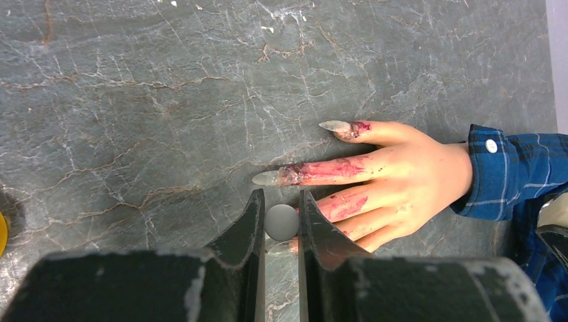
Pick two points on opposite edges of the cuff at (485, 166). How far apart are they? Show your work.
Real span ≈ 8.2 cm
Endpoints: (475, 217), (493, 129)
Span in the image = √((493 - 475)² + (217 - 129)²) = 90 px
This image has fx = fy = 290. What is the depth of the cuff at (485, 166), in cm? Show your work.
Distance = focal length × real span / span in the image = 290 × 8.2 / 90 = 26.4 cm
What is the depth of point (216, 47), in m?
0.165
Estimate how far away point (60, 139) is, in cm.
12.3
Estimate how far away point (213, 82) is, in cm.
16.3
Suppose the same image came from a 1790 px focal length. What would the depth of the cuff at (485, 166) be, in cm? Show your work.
Distance = focal length × real span / span in the image = 1790 × 8.2 / 90 = 163.1 cm
